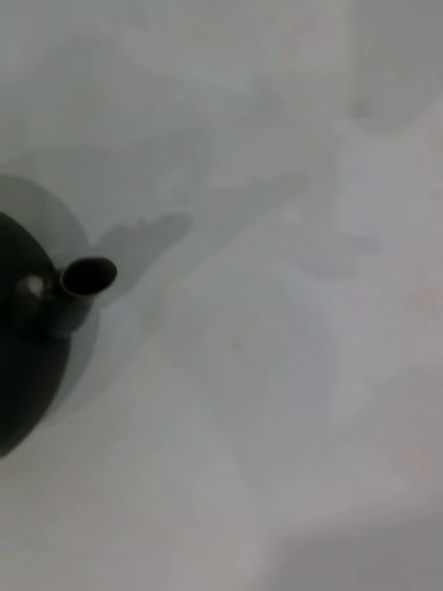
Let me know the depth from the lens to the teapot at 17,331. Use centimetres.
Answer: 23.4 centimeters
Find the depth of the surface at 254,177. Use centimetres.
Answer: 27.7 centimeters
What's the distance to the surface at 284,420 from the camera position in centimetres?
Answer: 26.5 centimeters
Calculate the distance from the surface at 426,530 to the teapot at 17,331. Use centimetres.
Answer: 19.6 centimeters
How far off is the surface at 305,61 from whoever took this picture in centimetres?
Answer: 27.5 centimeters
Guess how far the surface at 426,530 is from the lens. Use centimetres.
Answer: 24.7 centimeters
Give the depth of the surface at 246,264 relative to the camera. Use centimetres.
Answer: 27.5 centimeters
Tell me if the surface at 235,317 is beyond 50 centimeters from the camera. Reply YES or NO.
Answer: NO
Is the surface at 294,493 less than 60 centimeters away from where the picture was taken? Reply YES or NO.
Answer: YES
